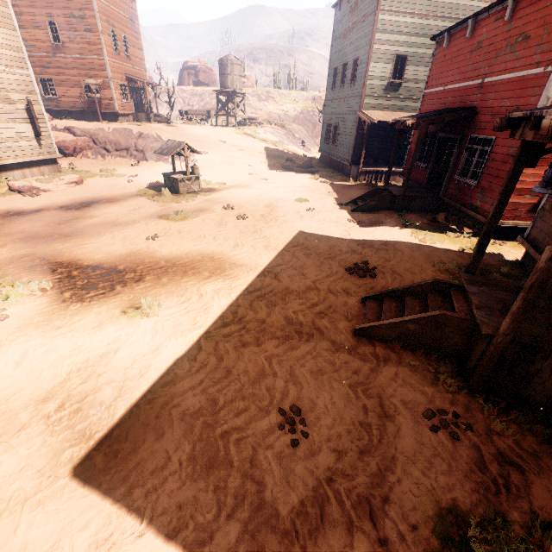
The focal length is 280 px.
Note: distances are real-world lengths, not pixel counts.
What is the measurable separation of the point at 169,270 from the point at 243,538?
572 centimetres

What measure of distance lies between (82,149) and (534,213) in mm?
27722

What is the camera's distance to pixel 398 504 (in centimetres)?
296

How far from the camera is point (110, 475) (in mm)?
3078

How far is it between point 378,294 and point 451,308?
4.50 feet

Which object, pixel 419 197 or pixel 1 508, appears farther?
pixel 419 197

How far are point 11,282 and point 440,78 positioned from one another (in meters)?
17.3

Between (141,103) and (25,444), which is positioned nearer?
(25,444)

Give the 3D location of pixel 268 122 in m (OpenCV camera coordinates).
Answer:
(-1.03, -21.46, 38.69)

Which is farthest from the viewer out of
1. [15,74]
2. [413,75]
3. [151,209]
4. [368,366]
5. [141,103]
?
[141,103]

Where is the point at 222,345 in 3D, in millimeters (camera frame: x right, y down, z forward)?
(-938, 1227, 4879)

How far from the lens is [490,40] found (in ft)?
30.9

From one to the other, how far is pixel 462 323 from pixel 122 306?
630cm

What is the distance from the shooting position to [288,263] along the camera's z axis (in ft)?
25.4

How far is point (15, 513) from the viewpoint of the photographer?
2787 mm

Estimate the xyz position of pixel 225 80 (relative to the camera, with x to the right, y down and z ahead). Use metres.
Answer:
(-5.44, -21.08, 29.78)

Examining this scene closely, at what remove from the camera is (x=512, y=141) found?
325 inches

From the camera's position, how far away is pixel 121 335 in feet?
16.4

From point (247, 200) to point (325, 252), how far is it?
6149 mm

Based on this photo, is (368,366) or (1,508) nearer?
(1,508)

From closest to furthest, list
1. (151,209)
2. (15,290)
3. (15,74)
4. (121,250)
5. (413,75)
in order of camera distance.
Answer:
(15,290) → (121,250) → (151,209) → (15,74) → (413,75)

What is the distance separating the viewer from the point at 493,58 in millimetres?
9227

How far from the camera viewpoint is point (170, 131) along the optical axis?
24.3 m
